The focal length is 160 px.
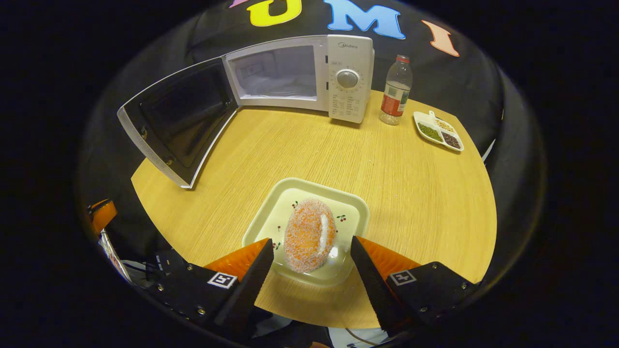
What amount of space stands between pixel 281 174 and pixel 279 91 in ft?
0.934

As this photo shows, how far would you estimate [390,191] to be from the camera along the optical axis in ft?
0.715

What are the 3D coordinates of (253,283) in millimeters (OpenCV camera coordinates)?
(-40, 84, 77)

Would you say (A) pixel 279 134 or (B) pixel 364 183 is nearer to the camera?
(B) pixel 364 183

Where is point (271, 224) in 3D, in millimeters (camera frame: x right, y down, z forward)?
(-55, 74, 199)

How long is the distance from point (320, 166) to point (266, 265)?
0.191 metres

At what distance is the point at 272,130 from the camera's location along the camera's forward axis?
336 mm

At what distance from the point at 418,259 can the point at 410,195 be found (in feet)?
0.378

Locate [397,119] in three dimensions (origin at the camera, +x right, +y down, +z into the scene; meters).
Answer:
(0.218, -0.167, 0.320)

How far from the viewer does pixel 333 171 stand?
0.250 m

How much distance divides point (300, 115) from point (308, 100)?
5.1cm

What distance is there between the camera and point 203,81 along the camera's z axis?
0.215 m

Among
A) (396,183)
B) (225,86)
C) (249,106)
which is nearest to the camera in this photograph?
(396,183)

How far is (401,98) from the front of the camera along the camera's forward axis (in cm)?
26.5

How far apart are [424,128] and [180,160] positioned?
0.547 meters

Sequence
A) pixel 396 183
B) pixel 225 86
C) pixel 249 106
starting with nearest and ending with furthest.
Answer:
pixel 396 183, pixel 225 86, pixel 249 106

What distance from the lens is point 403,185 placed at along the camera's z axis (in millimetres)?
222

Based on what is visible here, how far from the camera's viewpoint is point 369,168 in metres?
0.249

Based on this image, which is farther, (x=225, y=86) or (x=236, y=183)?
(x=225, y=86)

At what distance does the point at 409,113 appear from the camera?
0.374m

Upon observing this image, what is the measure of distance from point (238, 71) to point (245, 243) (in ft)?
1.603

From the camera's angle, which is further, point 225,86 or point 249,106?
point 249,106

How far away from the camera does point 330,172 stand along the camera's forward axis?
24.9 centimetres
